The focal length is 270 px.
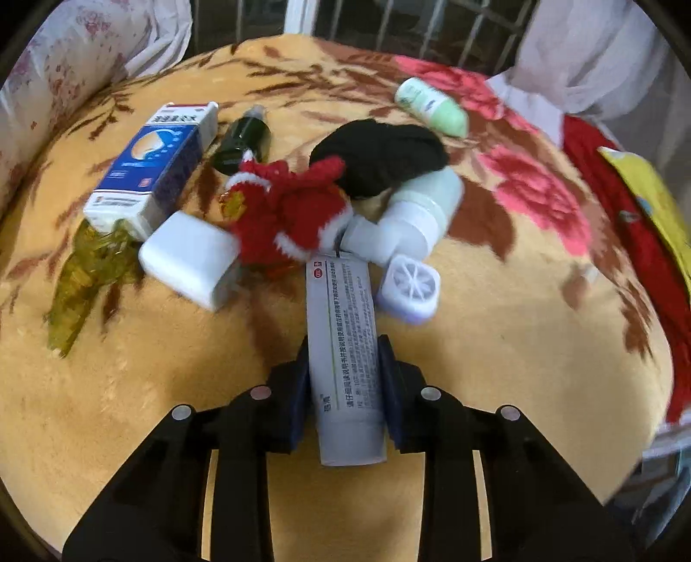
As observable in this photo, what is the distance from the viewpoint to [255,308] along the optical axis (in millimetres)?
123

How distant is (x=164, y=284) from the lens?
0.119 m

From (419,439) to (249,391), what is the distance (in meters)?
0.055

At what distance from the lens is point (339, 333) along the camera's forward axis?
0.107 meters

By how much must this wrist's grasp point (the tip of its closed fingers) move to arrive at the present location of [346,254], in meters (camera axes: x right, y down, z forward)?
(0.000, -0.048, 0.009)

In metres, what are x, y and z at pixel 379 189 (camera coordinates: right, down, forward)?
(0.019, -0.054, 0.151)

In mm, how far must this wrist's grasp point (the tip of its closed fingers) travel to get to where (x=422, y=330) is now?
40

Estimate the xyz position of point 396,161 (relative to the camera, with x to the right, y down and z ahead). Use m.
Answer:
(0.028, -0.070, 0.142)

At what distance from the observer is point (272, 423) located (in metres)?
0.068

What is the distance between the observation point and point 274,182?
0.119 meters

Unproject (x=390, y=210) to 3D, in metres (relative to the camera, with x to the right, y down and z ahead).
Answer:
(0.025, -0.040, 0.148)

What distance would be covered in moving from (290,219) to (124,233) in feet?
0.317

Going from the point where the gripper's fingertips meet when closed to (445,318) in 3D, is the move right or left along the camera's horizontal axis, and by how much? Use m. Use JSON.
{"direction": "right", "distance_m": 0.055}

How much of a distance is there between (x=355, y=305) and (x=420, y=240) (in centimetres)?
5.6

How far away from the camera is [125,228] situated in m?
0.104

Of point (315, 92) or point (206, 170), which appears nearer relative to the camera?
point (206, 170)

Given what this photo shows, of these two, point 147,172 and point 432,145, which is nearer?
point 147,172

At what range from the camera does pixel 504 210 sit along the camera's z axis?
217mm

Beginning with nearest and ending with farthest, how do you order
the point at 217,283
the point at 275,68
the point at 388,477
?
the point at 388,477, the point at 217,283, the point at 275,68

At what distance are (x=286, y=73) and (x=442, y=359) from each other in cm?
37.7

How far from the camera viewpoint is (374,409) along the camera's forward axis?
0.091 meters

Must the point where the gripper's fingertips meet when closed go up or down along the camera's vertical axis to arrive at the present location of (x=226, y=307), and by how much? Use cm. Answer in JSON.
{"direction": "up", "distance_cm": 2.2}

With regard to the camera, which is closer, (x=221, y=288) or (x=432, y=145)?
(x=221, y=288)

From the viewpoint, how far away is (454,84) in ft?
1.235

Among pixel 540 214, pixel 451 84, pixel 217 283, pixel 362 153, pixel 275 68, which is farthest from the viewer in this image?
pixel 451 84

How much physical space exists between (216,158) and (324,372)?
152 millimetres

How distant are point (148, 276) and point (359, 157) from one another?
138 mm
